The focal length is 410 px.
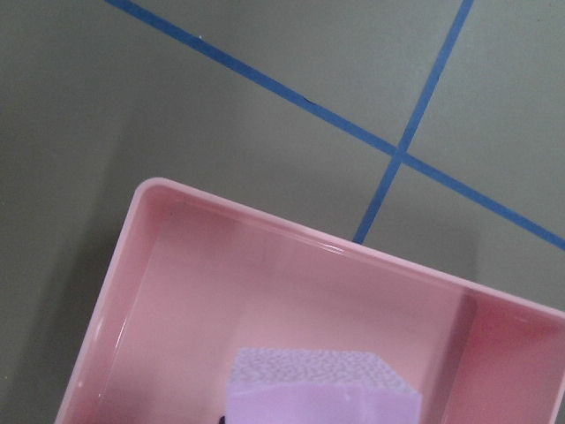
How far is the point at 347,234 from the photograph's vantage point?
345 millimetres

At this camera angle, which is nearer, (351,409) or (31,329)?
(351,409)

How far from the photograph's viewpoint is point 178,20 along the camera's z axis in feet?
1.07

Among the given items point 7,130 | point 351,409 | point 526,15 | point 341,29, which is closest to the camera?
point 351,409

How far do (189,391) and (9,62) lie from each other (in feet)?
0.95

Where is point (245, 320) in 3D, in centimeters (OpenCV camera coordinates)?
(-2.9, 8.6, 33.0)

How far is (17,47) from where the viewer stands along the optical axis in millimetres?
309

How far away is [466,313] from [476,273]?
3.6cm

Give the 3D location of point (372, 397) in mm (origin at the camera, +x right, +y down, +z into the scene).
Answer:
(30, 61, 136)

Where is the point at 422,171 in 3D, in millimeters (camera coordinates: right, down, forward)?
(121, -36, 354)

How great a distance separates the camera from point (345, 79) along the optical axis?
13.53 inches

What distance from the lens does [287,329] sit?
335mm

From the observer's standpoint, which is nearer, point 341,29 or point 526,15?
point 341,29

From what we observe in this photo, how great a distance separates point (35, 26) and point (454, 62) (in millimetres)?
341

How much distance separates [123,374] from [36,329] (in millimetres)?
74

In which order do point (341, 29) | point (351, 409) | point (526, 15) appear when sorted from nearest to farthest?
point (351, 409) < point (341, 29) < point (526, 15)

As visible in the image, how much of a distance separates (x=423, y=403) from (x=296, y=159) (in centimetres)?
23.6

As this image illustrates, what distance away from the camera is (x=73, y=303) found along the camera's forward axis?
0.32m

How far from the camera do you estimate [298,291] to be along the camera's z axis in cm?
33.6

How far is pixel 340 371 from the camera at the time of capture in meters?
0.15

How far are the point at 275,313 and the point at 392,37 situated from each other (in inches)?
9.92

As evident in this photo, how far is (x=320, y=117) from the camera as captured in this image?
34.1 cm
